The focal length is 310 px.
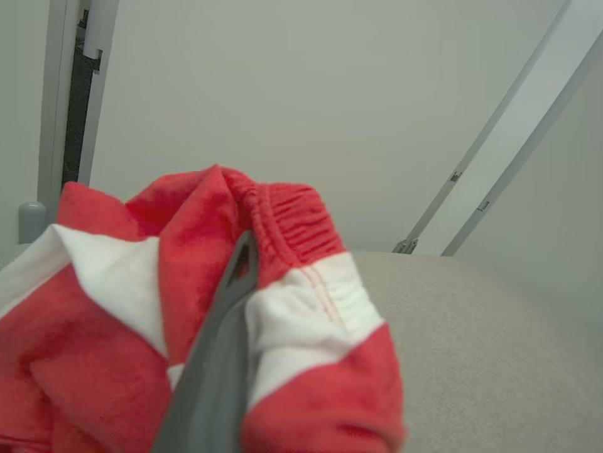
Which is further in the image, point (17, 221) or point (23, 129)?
point (17, 221)

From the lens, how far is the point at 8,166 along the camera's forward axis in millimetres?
401

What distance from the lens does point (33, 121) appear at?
391 millimetres

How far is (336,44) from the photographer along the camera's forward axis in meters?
0.596

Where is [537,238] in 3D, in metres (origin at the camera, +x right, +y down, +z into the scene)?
(0.602, 0.030, 0.846)

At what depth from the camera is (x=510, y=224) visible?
89.9cm

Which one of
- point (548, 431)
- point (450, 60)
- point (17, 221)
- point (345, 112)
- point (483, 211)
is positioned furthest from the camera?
point (483, 211)

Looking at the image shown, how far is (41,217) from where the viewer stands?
0.466 m

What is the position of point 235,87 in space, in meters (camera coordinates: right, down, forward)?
(-0.119, -0.250, 0.535)

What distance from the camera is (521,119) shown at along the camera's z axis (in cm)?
89.9

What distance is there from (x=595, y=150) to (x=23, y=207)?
119.0cm

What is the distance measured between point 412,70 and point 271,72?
0.377 meters

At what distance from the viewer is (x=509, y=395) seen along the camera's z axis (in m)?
0.370

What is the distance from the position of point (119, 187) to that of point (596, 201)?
103.5 centimetres

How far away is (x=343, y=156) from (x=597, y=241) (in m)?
0.609

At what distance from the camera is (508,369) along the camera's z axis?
42.3 centimetres

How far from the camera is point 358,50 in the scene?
2.079 ft

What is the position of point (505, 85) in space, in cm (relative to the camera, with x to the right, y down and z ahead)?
(58.1, -40.4, 92.6)

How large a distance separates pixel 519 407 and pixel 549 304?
1.786ft

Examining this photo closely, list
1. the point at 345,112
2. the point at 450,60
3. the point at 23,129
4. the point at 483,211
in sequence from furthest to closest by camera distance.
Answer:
the point at 483,211, the point at 450,60, the point at 345,112, the point at 23,129

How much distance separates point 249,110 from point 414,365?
491mm

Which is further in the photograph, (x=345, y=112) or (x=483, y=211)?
(x=483, y=211)

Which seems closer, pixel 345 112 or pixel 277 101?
pixel 277 101
